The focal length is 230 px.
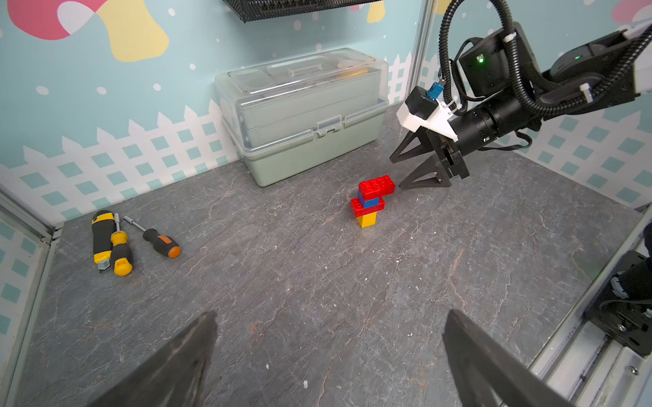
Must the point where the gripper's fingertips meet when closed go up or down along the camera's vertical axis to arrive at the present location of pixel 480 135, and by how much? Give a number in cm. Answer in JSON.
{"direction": "up", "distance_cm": 13.4}

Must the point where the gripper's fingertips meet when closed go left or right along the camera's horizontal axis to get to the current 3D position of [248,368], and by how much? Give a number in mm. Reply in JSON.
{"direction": "left", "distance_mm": 115}

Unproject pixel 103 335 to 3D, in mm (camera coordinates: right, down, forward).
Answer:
(-360, 207, 364)

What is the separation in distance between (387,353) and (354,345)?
48mm

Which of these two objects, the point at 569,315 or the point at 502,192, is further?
the point at 502,192

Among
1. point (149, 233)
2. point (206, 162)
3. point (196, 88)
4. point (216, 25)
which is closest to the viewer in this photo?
point (149, 233)

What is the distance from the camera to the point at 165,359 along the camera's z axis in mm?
64

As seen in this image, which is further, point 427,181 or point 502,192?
point 502,192

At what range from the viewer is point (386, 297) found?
1.254 ft

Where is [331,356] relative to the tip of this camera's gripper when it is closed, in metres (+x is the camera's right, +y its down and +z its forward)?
(0.005, 0.166, 0.234)

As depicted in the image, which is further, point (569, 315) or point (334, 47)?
point (334, 47)

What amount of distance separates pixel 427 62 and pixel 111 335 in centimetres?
109.4

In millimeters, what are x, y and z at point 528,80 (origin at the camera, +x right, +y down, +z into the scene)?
(258, -141, 293)

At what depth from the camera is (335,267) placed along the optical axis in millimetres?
425

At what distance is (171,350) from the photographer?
0.220 feet

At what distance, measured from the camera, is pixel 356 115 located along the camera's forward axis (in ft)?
1.951

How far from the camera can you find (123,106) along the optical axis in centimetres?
50.4

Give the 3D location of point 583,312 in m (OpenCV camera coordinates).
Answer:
(0.400, 0.170, 0.357)

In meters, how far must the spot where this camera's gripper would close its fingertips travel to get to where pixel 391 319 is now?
0.311

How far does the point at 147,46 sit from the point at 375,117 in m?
0.542

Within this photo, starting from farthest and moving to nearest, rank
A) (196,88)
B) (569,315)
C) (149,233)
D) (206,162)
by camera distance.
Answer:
(206,162) → (196,88) → (149,233) → (569,315)

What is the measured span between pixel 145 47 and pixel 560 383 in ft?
2.893

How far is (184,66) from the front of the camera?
52.5 cm

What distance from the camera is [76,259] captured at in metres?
0.466

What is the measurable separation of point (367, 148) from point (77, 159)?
27.82 inches

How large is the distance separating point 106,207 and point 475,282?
0.862 m

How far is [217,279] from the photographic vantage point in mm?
421
